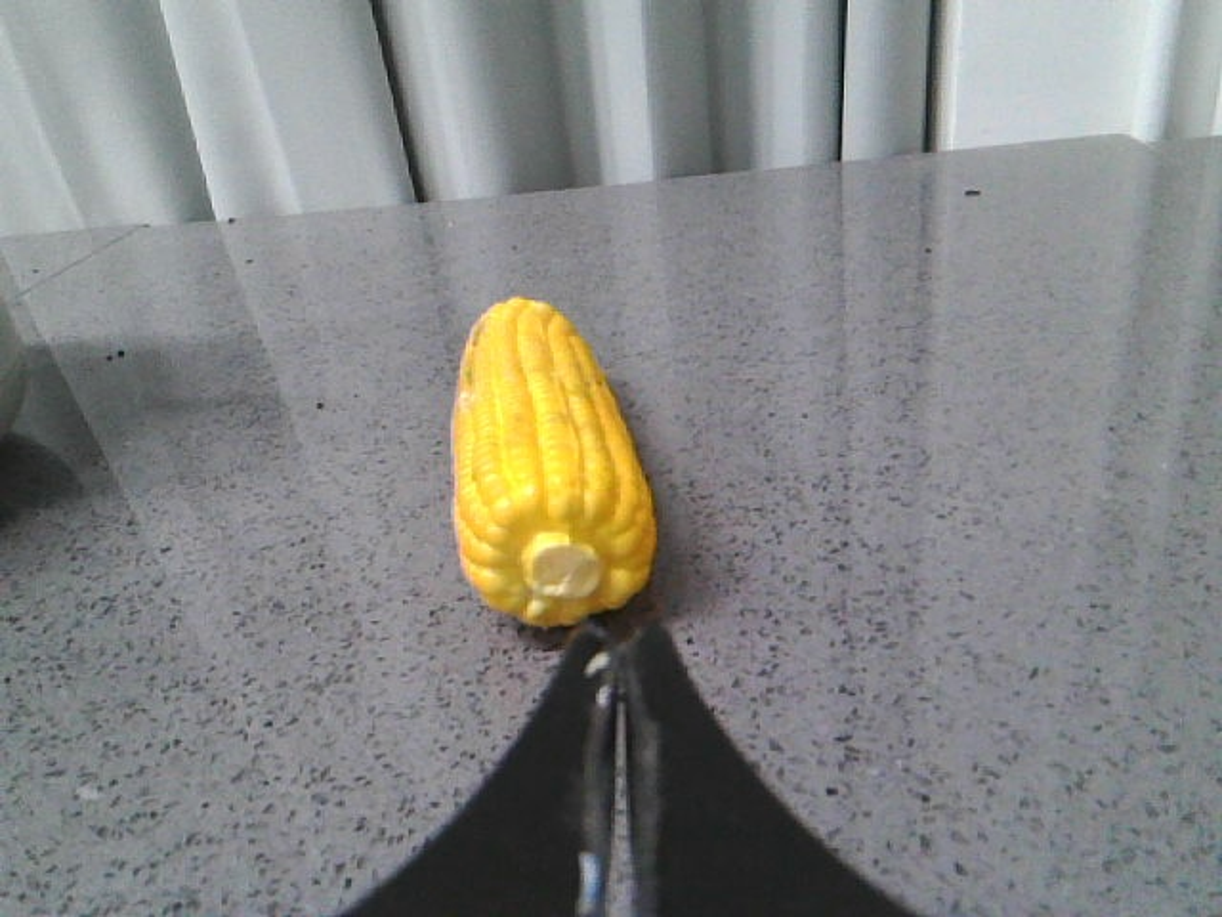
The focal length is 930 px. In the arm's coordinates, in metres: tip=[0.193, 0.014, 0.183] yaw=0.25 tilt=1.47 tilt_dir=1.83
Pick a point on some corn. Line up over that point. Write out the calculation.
Corn: pixel (543, 461)
Spot straight below the gripper: below the image
Gap right in the image ~ -0.020 m
Gap up in the image ~ 0.107 m
Image right, in the arm's axes = (cos(yaw), sin(yaw)) = (cos(0.25), sin(0.25)) = (0.969, 0.247)
Image up, in the arm's axes = (-sin(yaw), cos(yaw)) = (-0.247, 0.969)
Move = gap right * image right + gap up * image up = -0.020 * (0.969, 0.247) + 0.107 * (-0.247, 0.969) = (-0.046, 0.099) m
Target = tip + move = (0.193, 0.014) + (-0.046, 0.099) = (0.147, 0.113) m
Length of the move = sqrt((-0.046)**2 + 0.099**2) = 0.109 m
Lined up to begin with (within 0.02 m)? 0.109 >= 0.02, so no
